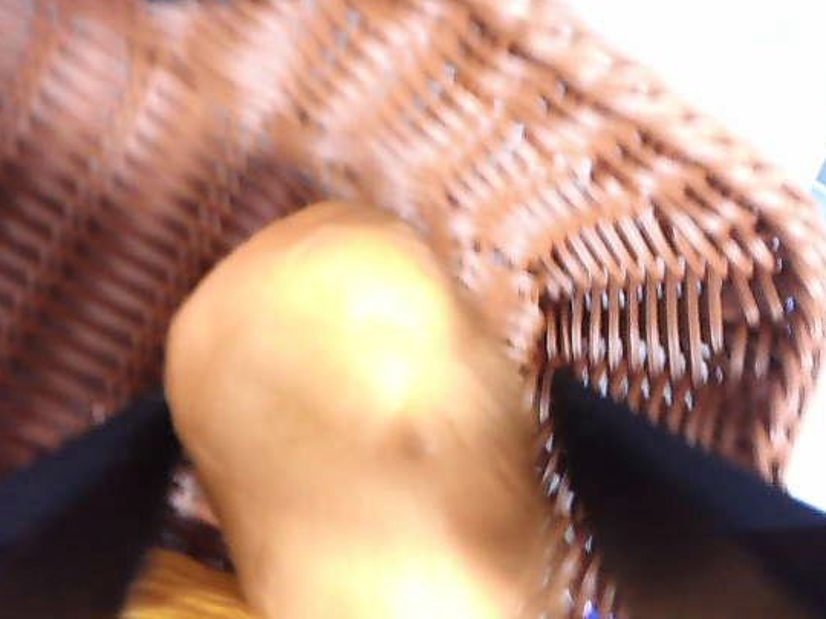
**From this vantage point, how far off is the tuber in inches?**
about 3.7 in

